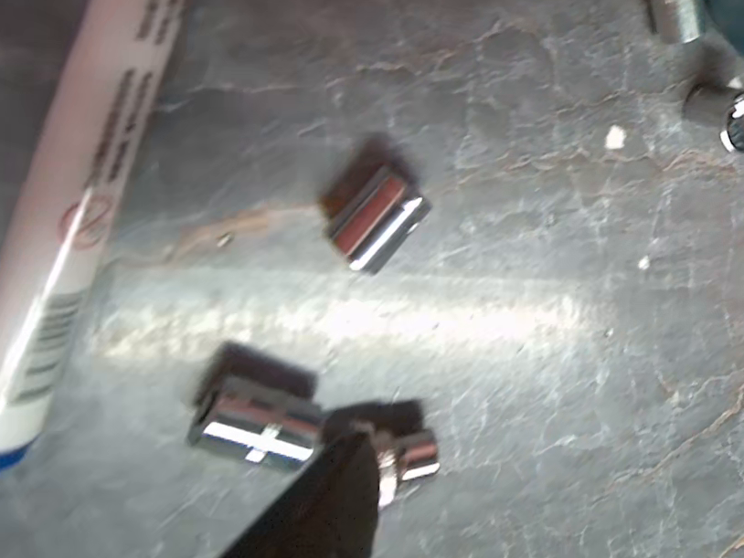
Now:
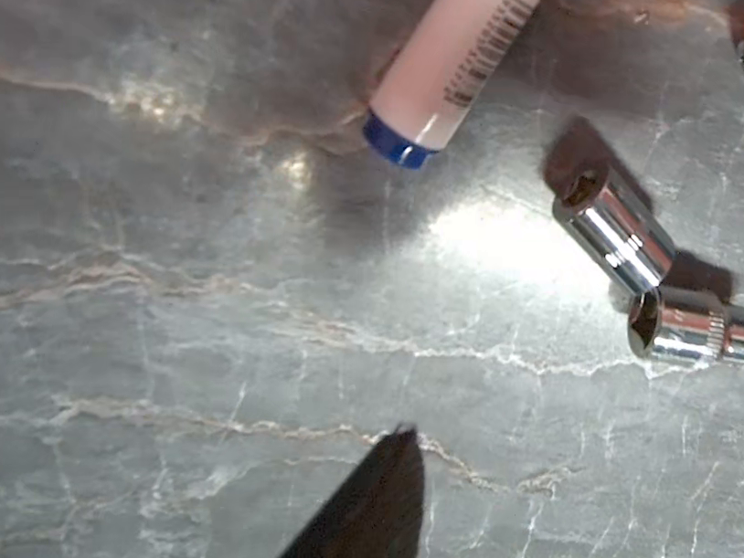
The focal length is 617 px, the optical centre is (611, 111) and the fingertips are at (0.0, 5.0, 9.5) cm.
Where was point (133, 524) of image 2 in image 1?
out of view
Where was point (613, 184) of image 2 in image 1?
[234, 391]
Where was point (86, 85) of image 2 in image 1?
out of view
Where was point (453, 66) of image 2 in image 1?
[9, 374]
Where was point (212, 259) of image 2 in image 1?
out of view
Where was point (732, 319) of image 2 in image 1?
[402, 448]
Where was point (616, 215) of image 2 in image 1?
[242, 417]
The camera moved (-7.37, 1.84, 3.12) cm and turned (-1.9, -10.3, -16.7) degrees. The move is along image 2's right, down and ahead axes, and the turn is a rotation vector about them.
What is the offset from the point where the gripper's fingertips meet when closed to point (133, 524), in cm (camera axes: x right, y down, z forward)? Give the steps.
Match in image 1: out of view, so can't triangulate
Estimated depth ≈ 13.3 cm
Right of the camera ≈ -10.3 cm
Down from the camera ≈ 8.4 cm
Offset = (right, down, depth) - fingertips = (-10.3, 8.4, 13.3) - (0.0, 5.0, 9.5) = (-10.3, 3.4, 3.8) cm
Between the fingers? no
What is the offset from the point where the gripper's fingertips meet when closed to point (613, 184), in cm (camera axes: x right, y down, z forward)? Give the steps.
Match in image 1: (234, 391)
Lens distortion: small
Corrected for the turn = (234, 391) rotated by (1.9, 10.3, 16.7) degrees = (322, 250)
Parallax in x = 322 - 613 = -291 px
Pixels from centre = 322 - 611 = -289 px
Depth = (focal length * move right - pixels from centre * move ahead) / parallax = (617 * (-7.37) - (-289) * 3.12) / (-291) = (-4547.29 - (-901.68)) / (-291) = -3645.61 / (-291) = 12.5 cm
Right of the camera = (x - centre x) * depth / focal length = (613 - 611) * 12.5 / 617 = 0.0 cm
Down from the camera = (y - centre y) * depth / focal length = (184 - 111) * 12.5 / 617 = 1.5 cm
Offset = (right, down, depth) - fingertips = (0.0, 1.5, 12.5) - (0.0, 5.0, 9.5) = (0.0, -3.5, 3.0) cm
Between the fingers? no
